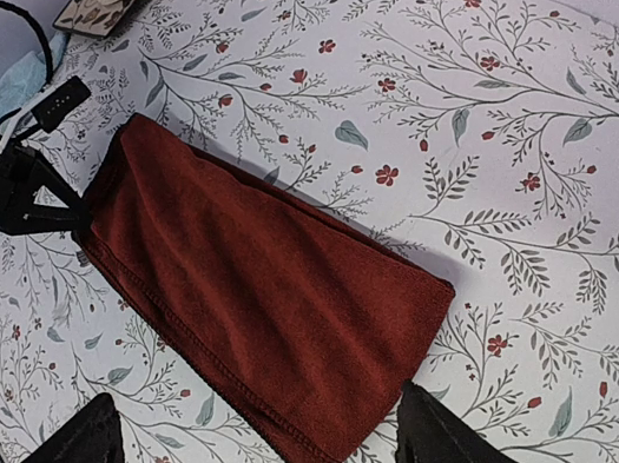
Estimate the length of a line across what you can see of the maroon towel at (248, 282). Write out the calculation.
Actual span ~ 14.9 cm
Opposite edges: (198, 372), (296, 199)
Span in the image = sqrt((296 - 198)**2 + (372 - 199)**2) = 199 px
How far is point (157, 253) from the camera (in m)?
0.33
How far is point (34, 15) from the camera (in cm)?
60.8
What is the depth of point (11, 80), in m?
0.57
